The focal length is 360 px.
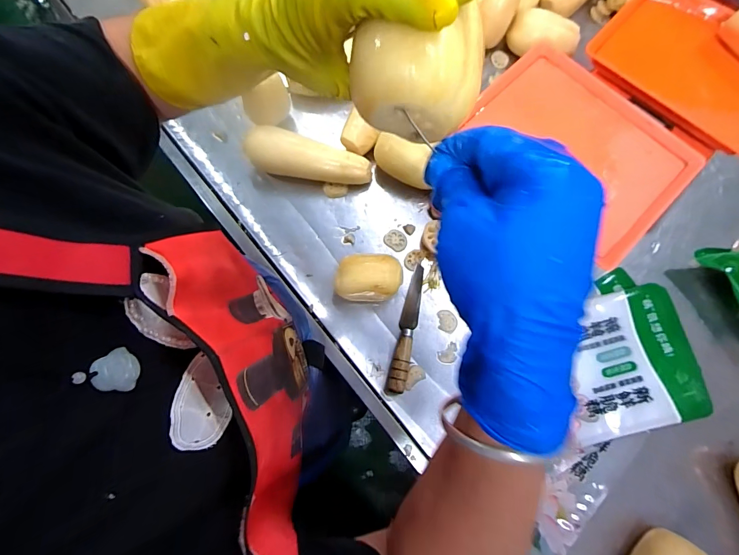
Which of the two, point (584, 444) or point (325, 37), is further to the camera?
point (584, 444)

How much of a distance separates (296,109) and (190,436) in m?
0.628

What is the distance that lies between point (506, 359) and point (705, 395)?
581mm

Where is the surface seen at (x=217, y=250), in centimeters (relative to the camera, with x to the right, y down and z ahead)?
(-11.5, -2.0, 27.6)

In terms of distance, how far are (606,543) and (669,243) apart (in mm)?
459

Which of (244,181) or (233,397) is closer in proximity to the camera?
(233,397)

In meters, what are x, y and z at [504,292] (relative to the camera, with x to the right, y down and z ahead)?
(0.054, 0.006, 0.146)

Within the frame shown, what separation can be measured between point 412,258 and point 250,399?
0.413 meters

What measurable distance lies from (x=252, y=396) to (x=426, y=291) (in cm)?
39.7

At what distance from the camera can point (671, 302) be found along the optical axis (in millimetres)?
565

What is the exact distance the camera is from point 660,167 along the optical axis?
1.668ft

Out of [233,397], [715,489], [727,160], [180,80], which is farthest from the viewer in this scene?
[727,160]

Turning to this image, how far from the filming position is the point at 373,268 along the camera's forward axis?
1.760 ft

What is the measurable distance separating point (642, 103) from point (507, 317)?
0.580 meters

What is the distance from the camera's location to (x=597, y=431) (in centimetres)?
50.9

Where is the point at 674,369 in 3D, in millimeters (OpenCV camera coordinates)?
(441, 132, 527)

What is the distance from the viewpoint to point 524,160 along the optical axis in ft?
0.489

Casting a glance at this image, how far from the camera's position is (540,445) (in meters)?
0.151

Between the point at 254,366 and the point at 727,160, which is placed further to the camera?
the point at 727,160

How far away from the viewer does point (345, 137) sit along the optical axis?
599mm

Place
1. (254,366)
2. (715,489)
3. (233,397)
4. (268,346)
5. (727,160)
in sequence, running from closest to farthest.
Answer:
(233,397) < (254,366) < (268,346) < (715,489) < (727,160)

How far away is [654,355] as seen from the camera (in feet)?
1.761

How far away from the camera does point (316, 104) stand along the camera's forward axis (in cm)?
68.2
